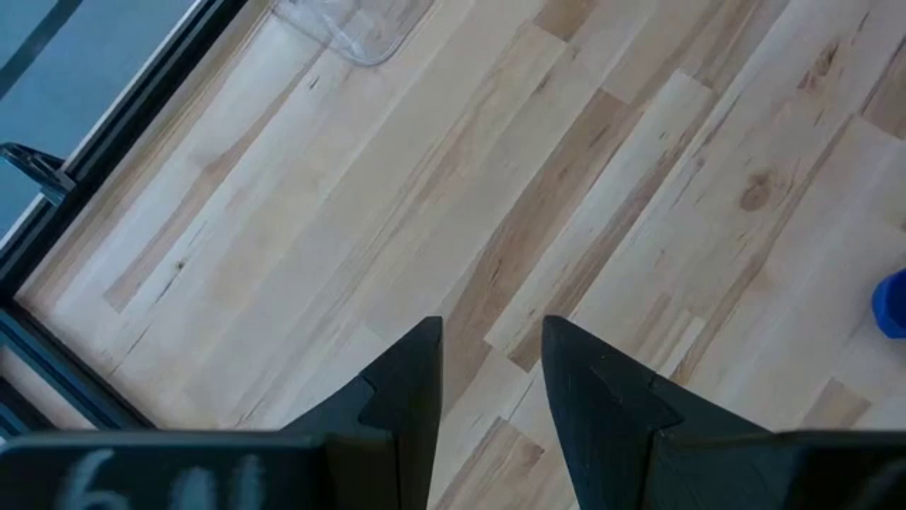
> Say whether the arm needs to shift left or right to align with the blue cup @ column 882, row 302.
Right
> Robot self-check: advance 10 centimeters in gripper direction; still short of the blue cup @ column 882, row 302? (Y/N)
Y
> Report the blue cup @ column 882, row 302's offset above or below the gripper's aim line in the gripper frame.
Down 8.5 centimeters
